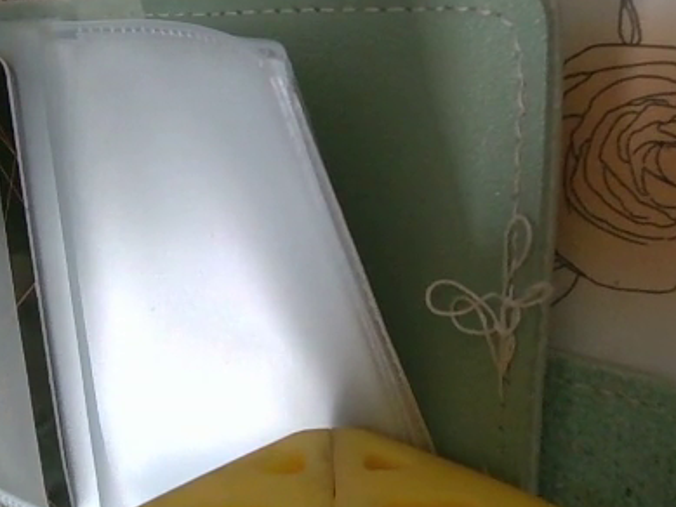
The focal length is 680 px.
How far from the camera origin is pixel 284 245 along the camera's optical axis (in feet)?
0.285

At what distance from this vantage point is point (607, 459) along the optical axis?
7.8cm

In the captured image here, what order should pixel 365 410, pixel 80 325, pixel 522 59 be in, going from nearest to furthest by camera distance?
pixel 522 59
pixel 365 410
pixel 80 325

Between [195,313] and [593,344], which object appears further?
[195,313]

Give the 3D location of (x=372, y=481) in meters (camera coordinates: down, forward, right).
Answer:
(0.025, 0.076, 0.004)

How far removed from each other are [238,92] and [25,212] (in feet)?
0.171

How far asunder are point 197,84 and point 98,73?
0.019 m

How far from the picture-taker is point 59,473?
0.427ft

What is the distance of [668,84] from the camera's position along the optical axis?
0.216ft

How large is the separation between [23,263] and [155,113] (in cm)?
4.3

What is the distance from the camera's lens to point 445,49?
7.2cm

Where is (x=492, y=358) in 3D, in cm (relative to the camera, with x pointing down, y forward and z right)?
(1.2, 8.0, 1.8)

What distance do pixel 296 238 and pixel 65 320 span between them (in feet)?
0.179

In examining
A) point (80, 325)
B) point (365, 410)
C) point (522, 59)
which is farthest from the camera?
point (80, 325)

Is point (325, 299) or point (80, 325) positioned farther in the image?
point (80, 325)

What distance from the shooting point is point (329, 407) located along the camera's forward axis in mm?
92

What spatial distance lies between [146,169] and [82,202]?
0.055 feet

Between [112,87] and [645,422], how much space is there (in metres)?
0.080

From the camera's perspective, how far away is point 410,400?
8.7 cm

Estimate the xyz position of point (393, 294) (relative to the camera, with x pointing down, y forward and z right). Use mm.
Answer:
(5, 85, 7)

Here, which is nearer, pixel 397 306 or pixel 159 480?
pixel 397 306

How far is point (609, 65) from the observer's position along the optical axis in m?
0.068

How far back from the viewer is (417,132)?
0.077m
